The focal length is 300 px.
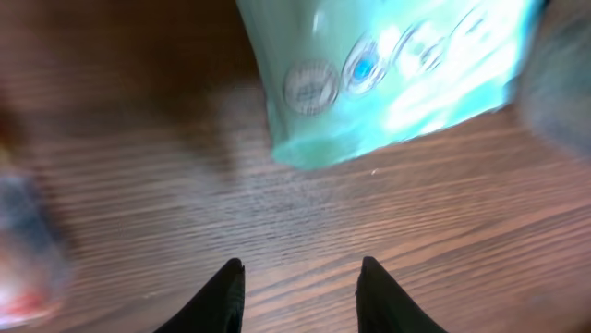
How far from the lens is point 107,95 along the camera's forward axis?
85mm

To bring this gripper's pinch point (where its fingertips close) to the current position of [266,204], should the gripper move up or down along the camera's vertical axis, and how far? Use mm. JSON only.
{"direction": "up", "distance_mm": 19}

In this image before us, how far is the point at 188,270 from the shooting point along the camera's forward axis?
0.129 metres

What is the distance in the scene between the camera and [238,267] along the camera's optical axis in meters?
0.087

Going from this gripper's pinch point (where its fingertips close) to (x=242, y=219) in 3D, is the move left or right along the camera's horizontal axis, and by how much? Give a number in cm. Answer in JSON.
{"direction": "left", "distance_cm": 2.1}

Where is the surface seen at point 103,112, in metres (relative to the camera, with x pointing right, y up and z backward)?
(-0.057, 0.016, -0.087)

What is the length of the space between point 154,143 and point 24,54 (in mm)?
38

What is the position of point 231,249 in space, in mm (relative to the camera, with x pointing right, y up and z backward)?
(-28, -35, -127)

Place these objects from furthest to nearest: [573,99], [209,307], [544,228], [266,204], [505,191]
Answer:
[544,228]
[505,191]
[266,204]
[573,99]
[209,307]

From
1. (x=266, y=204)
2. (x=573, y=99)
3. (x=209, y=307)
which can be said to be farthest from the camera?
(x=266, y=204)

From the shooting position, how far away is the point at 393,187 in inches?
4.97

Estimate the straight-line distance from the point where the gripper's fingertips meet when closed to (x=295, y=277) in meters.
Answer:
0.055

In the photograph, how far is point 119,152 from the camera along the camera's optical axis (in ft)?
0.311

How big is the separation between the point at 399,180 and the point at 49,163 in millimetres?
124

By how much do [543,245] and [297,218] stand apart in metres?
0.154

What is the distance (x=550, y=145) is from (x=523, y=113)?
0.120ft

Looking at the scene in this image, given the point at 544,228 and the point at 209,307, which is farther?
the point at 544,228

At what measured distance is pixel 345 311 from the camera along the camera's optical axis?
171 millimetres

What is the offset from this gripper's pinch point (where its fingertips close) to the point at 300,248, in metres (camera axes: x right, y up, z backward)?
(0.003, -0.003, -0.040)

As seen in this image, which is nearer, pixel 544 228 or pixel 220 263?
pixel 220 263

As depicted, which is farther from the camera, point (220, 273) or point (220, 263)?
point (220, 263)

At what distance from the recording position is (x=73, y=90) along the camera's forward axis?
0.083 metres

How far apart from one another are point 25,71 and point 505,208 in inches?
7.66

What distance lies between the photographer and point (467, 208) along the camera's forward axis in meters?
0.143

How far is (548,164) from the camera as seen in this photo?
0.137 metres

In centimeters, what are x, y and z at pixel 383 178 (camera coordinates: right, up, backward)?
(3.5, -0.4, -12.2)

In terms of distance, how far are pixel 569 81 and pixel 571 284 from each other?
0.652 ft
